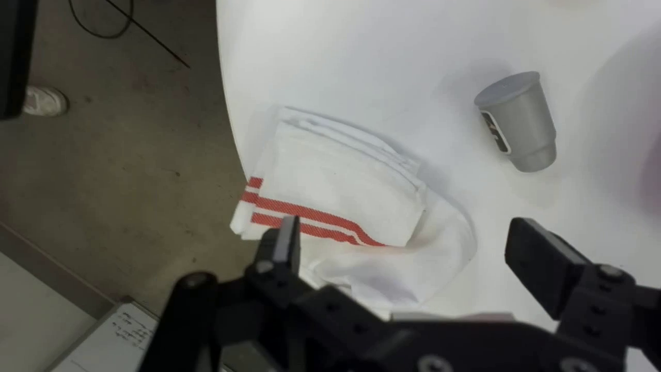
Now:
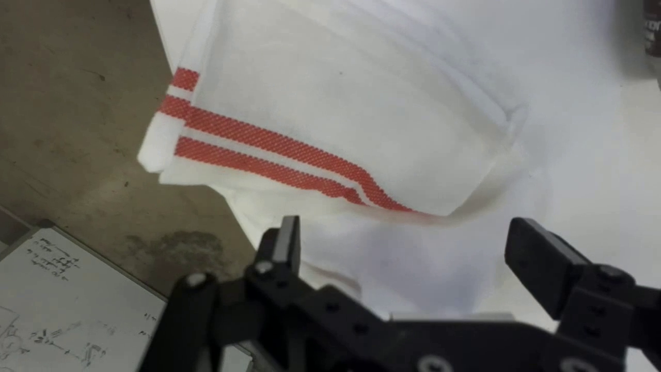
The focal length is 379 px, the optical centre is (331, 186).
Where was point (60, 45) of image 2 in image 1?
[147, 152]
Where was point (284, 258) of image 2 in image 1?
on the gripper
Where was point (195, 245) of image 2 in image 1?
hidden
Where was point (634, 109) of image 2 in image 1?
[507, 180]
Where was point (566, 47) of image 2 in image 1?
[457, 150]
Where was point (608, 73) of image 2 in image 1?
[484, 161]
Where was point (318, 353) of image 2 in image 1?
on the gripper
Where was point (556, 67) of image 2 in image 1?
[454, 161]
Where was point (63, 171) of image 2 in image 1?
[144, 252]
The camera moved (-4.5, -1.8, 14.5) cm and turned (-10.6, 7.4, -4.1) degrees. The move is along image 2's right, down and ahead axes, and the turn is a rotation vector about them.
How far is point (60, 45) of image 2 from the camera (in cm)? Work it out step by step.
Same point in image 1: (147, 152)
Lens distortion: small
With the camera's turn undone = (147, 152) rotated by (10.6, -7.4, 4.1) degrees = (79, 57)
Disparity in x = 79 - 60 = 19 px
Pixels from centre = 79 - 331 = -252 px
Depth = (focal length · move right - pixels from centre · move ahead) / disparity = (379 · (-4.5) - (-252) · 14.5) / 19 = (-1705.5 - (-3654)) / 19 = 1948.5 / 19 = 102.6 cm
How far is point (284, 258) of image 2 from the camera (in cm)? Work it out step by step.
Same point in image 1: it moves with the camera, so can't triangulate
Estimated depth ≈ 12.4 cm
